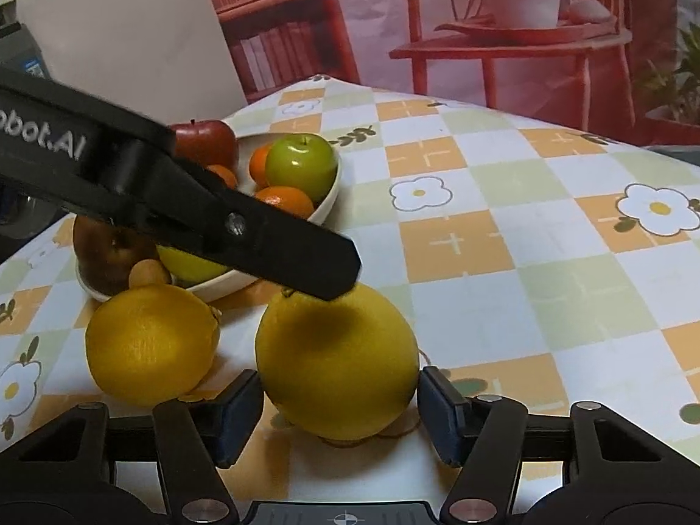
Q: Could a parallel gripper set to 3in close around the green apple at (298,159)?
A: Yes
